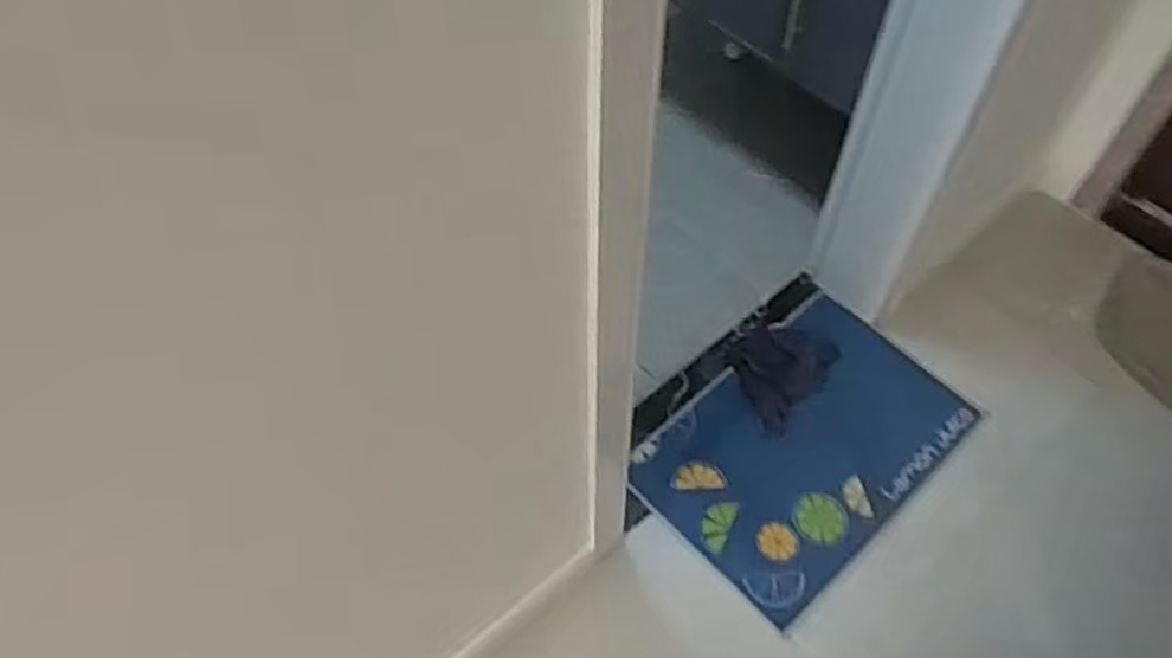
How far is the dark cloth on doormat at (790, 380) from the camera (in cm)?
170.7
